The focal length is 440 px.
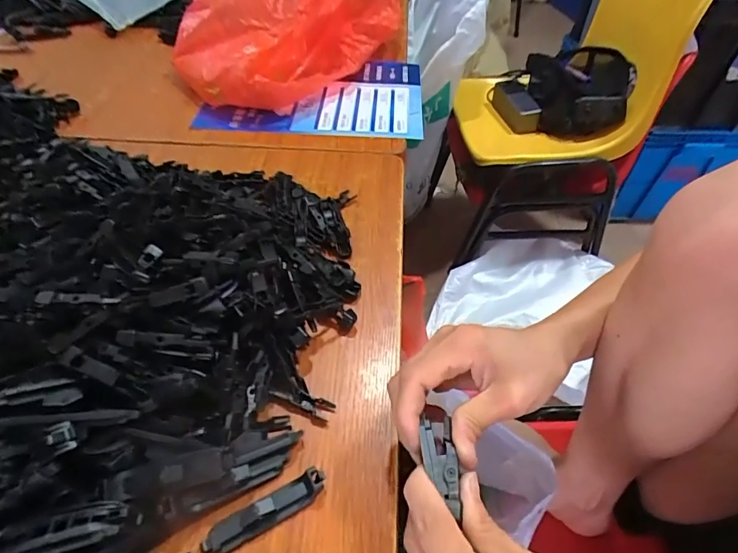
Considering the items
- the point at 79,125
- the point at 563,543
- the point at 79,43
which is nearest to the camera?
the point at 563,543

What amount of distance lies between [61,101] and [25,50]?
0.255 m

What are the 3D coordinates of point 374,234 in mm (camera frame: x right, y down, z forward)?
(6, -42, 433)

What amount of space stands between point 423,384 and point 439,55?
756mm

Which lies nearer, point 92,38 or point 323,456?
point 323,456

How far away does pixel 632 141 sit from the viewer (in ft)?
2.711

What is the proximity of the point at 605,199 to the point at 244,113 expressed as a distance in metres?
0.752

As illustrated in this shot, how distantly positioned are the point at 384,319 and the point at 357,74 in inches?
16.70

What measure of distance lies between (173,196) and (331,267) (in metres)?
0.158

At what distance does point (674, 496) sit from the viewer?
0.332 metres

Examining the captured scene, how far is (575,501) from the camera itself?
0.400 meters

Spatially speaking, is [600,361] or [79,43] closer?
[600,361]

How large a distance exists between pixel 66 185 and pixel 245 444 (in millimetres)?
295

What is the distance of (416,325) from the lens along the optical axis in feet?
2.843

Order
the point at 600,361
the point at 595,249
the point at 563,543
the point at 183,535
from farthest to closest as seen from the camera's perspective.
the point at 595,249 > the point at 563,543 > the point at 600,361 > the point at 183,535

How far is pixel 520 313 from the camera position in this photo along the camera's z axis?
908mm

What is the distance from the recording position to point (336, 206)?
444mm

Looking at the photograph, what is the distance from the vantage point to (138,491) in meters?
0.268

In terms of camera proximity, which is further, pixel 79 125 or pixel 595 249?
pixel 595 249

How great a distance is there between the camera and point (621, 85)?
0.877 metres

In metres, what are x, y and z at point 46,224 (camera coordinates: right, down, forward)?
(-0.261, -0.042, 0.373)

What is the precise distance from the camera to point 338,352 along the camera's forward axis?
35.0cm

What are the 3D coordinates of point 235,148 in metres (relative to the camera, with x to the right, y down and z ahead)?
(-0.157, -0.152, 0.531)
